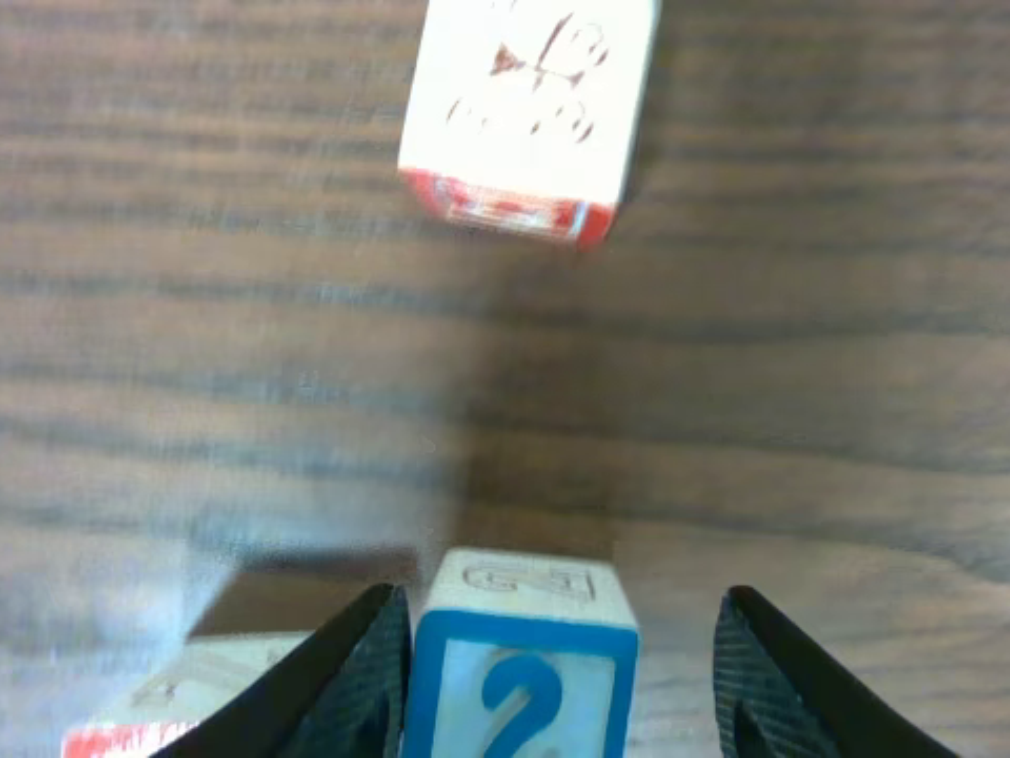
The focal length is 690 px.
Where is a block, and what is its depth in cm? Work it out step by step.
Pixel: (524, 634)
Edges: (415, 650), (635, 672)
Size in the image = √((635 − 415)² + (672 − 650)²) = 221 px
True size ≈ 2.6 cm
Distance from the camera = focal length × true size ÷ size in the image = 690 × 2.6 ÷ 221 = 8.1 cm
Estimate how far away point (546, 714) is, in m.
0.08
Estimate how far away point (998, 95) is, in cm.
12.3
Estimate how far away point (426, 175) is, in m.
0.09
